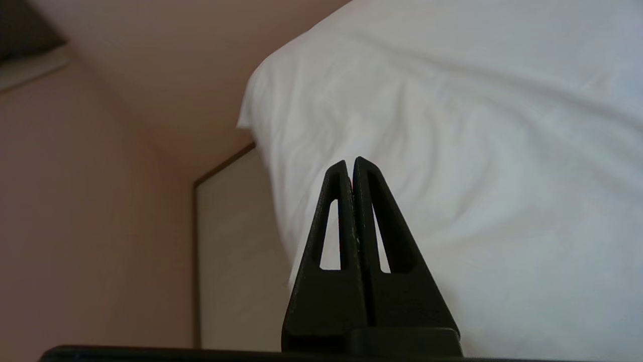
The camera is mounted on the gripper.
### Estimate how far from the lens the surface at (321, 142) is. Report lengths in centimeters. Round it.
The range from the camera to the surface at (321, 142) is 68cm.

### how far away is the surface at (580, 64) from the surface at (299, 142)
Report lengths in centimeters. Round it.
From the surface at (299, 142) to the surface at (580, 64) it is 50cm.

### distance from camera to the surface at (517, 268)? Report lengths in centimeters. Round it.
The picture puts the surface at (517, 268) at a depth of 27cm.

### Distance of the surface at (274, 251) from the lens? Report lengths in centimeters. Round it.
The surface at (274, 251) has a depth from the camera of 127cm.

### Work out how far the surface at (580, 64) is from the camera's viewpoint. Report lengths in centimeters. Round it.
From the viewpoint of this photo, the surface at (580, 64) is 44cm away.

